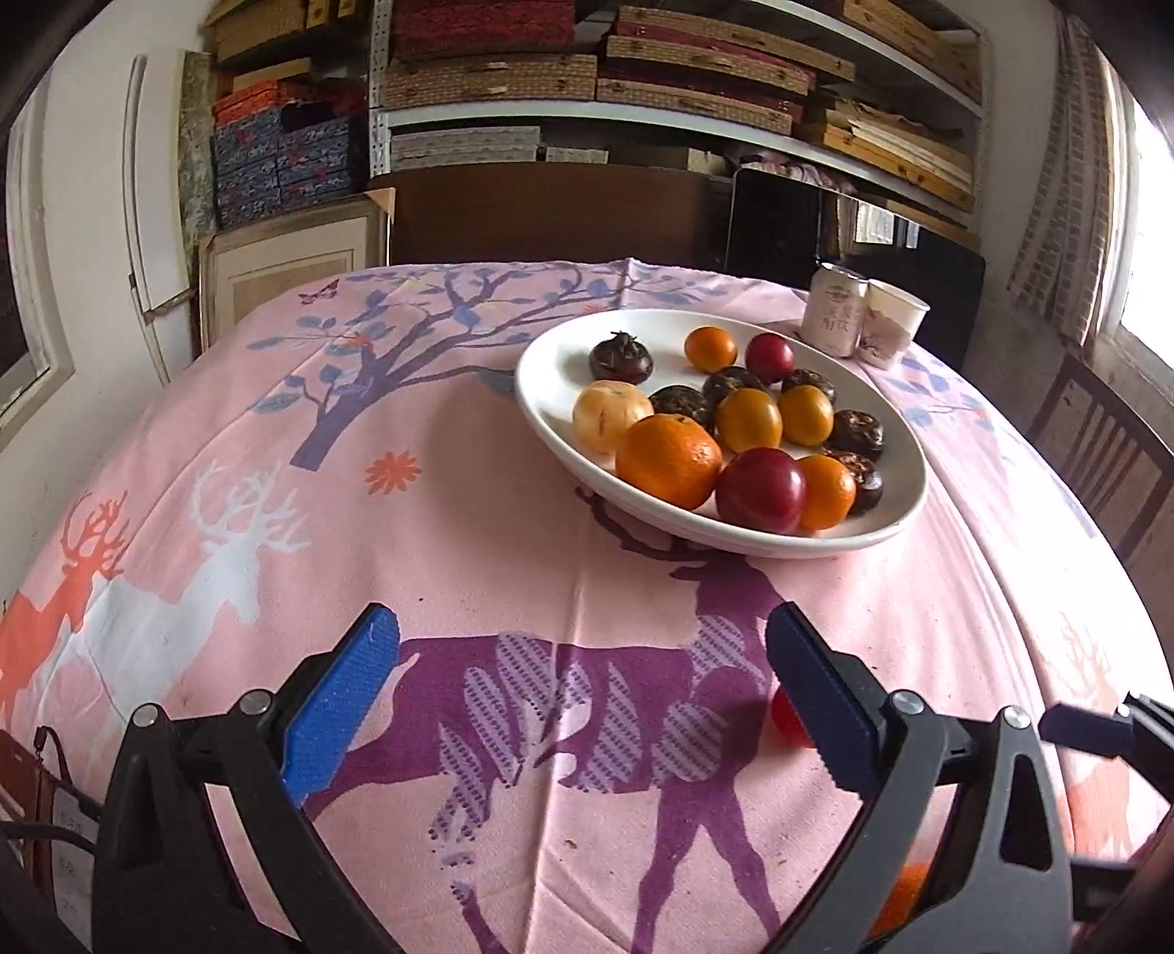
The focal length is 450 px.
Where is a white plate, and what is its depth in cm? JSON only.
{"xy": [552, 369], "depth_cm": 27.7}
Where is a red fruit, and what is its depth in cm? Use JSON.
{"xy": [760, 488], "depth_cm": 16.6}
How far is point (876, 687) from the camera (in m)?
0.069
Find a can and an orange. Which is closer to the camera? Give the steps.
Can: at (833, 319), depth: about 37.9 cm
Orange: at (666, 455), depth: about 17.8 cm
Compare the depths: 17.8 < 37.9
Answer: orange
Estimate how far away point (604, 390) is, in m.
0.222
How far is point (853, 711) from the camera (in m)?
0.065
